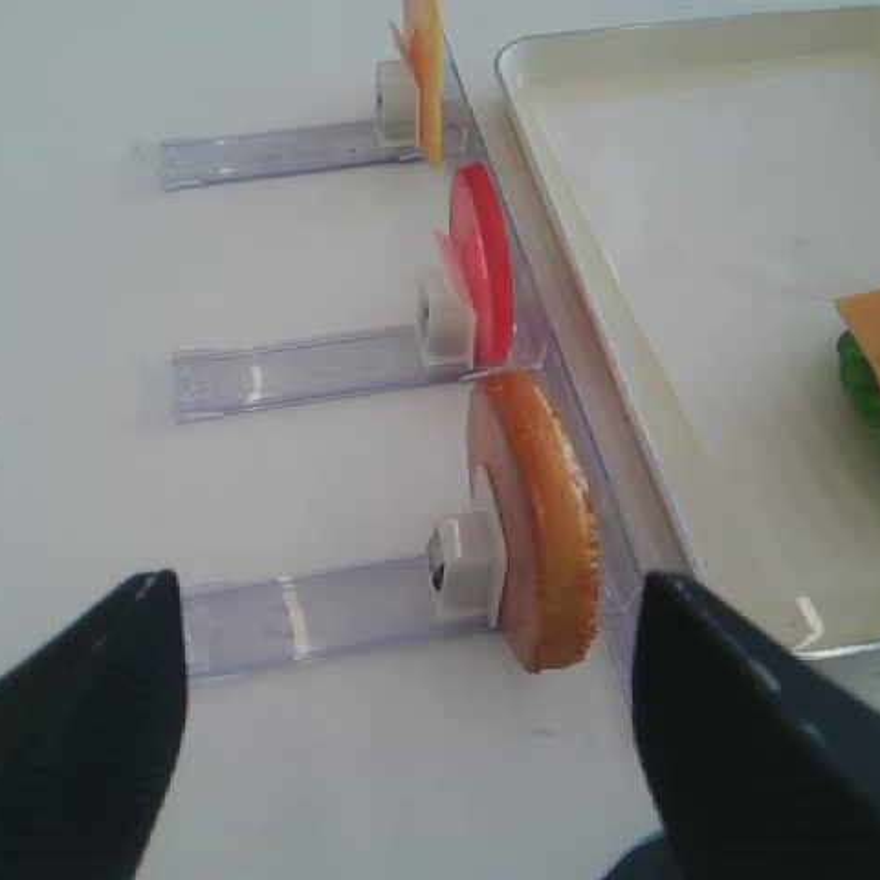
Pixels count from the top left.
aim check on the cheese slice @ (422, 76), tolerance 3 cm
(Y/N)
N

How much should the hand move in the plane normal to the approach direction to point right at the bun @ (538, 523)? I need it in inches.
1.6 in to the right; 2.3 in down

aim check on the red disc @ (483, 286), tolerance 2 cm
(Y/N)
N

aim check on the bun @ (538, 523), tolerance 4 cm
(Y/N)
N

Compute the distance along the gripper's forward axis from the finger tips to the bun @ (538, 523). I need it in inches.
4.9 in

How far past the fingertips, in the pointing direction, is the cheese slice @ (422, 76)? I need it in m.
0.370 m

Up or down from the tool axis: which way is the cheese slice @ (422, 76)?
up

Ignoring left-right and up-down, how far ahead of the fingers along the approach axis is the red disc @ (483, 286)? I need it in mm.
250 mm

